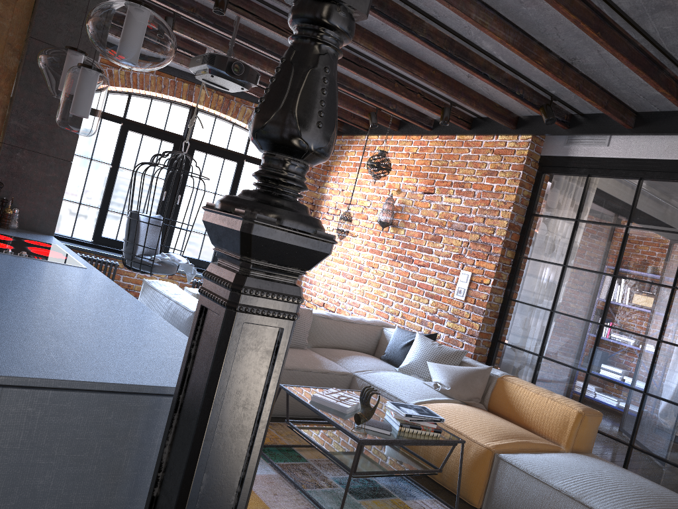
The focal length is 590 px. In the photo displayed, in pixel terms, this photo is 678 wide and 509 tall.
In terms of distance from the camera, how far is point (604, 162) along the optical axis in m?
4.57

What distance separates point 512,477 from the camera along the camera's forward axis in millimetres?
3219

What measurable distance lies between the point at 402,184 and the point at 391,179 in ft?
0.67

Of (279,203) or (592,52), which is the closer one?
(279,203)

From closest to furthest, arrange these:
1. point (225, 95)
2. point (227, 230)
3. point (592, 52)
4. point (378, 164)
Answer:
point (227, 230) → point (592, 52) → point (378, 164) → point (225, 95)

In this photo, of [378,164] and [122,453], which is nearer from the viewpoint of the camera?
[122,453]

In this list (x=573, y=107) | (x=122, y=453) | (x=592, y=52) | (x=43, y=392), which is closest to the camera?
(x=43, y=392)

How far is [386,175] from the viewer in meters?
5.90

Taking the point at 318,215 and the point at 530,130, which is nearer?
the point at 530,130

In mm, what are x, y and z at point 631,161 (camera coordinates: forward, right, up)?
(4402, 2197, 726)

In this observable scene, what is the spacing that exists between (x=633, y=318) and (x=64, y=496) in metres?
3.99

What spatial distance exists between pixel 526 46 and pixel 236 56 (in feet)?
8.72

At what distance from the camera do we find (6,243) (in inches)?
115

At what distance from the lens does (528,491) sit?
3121 millimetres

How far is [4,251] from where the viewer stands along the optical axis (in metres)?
2.65

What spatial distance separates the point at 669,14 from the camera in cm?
281

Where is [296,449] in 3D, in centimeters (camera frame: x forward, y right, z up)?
(353, -25, -115)

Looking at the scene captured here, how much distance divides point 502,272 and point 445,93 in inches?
62.1

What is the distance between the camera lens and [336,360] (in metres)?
4.67

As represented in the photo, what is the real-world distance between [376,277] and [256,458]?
16.7ft

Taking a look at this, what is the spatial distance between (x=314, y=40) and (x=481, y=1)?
7.97 ft

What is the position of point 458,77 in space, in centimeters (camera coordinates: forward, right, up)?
(448, 91, 138)

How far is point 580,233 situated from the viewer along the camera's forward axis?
465cm
